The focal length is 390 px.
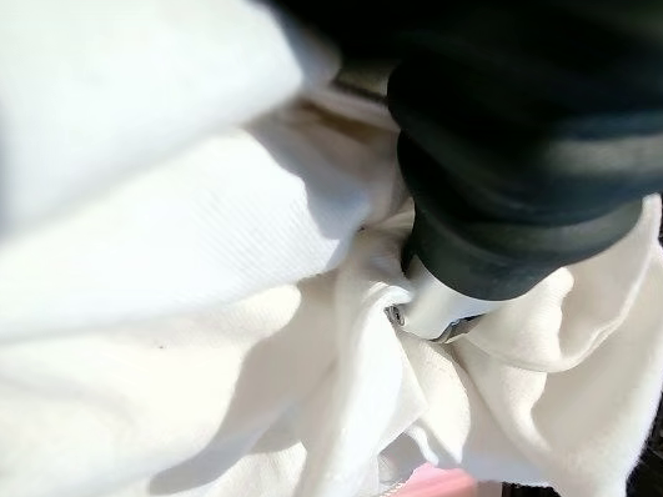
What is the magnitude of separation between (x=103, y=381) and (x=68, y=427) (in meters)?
0.011

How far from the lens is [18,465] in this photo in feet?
0.251

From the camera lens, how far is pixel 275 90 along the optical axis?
7.5cm

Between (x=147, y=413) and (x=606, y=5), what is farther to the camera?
(x=147, y=413)

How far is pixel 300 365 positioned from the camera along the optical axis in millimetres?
89

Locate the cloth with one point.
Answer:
(160,325)

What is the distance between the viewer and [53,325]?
0.076 metres

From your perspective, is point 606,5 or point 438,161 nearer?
point 606,5

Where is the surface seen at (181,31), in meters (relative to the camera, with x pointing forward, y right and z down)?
(0.069, -0.026, -0.037)

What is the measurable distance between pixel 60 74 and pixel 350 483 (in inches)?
3.73

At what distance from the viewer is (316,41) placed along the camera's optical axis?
76 millimetres

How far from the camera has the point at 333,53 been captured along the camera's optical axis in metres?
0.077

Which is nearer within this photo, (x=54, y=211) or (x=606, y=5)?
(x=606, y=5)

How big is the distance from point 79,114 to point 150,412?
0.059 metres

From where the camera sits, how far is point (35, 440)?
77mm

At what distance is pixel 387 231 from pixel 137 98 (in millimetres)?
52

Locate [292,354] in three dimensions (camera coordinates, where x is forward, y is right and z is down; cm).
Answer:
(9.0, -0.9, 2.5)

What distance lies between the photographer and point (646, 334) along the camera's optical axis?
0.094m
